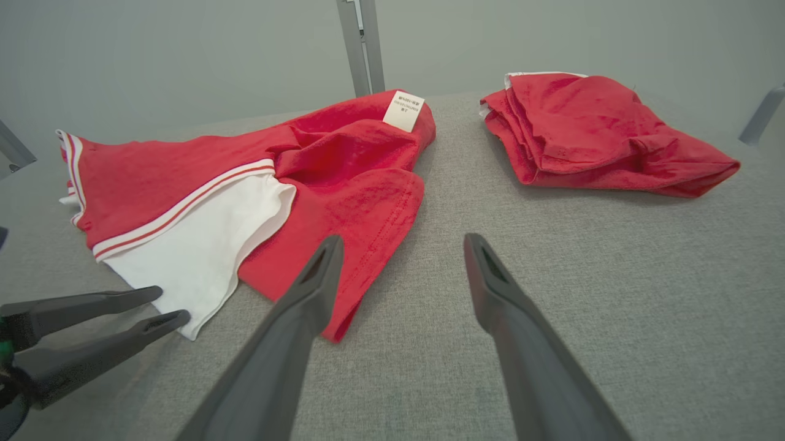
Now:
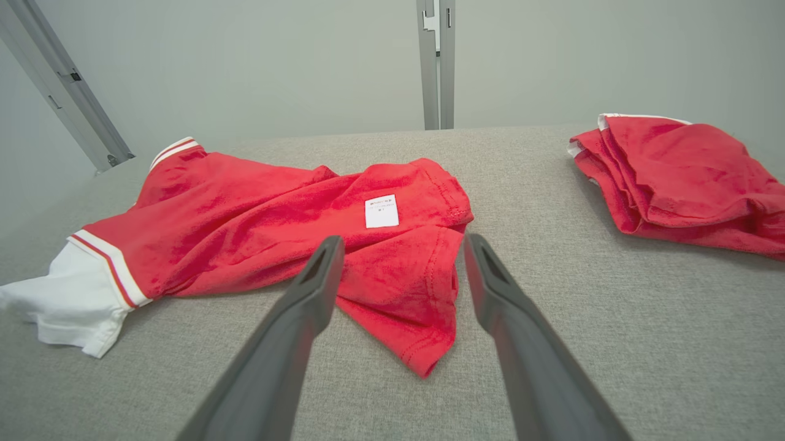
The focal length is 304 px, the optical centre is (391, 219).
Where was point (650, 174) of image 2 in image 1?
[548, 126]
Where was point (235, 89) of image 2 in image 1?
[147, 77]
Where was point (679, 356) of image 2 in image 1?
[572, 290]
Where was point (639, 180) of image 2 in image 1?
[535, 132]
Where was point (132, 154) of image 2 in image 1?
[35, 159]
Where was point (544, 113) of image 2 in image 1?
[472, 83]
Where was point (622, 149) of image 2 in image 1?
[522, 105]
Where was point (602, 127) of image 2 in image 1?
[507, 87]
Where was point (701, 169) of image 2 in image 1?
[595, 118]
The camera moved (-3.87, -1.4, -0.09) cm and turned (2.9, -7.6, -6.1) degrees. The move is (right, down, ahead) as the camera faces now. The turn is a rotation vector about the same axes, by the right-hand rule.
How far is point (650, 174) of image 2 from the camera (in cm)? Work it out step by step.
Match in image 1: (548, 126)
Lens distortion: too large to triangulate
Depth ≈ 24.3 cm
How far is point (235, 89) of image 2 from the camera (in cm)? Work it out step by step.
Match in image 1: (147, 77)
Lens distortion: too large to triangulate
Depth ≈ 79.5 cm
